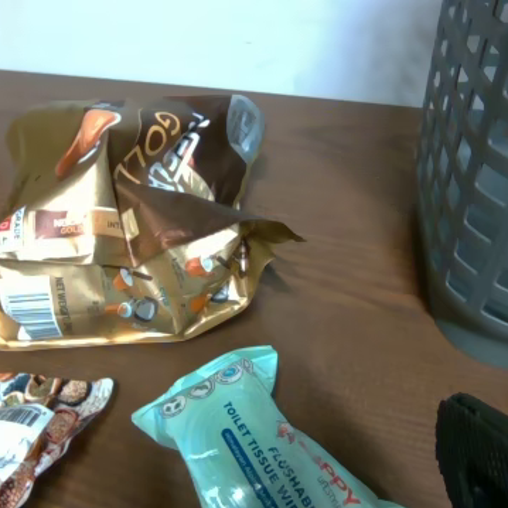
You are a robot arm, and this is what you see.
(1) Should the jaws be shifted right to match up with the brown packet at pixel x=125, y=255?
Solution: no
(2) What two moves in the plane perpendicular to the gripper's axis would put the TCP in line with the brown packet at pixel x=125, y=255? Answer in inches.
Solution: left by 1.9 and down by 1.7
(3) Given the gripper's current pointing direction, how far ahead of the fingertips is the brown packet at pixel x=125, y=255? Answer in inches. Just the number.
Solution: 6.5
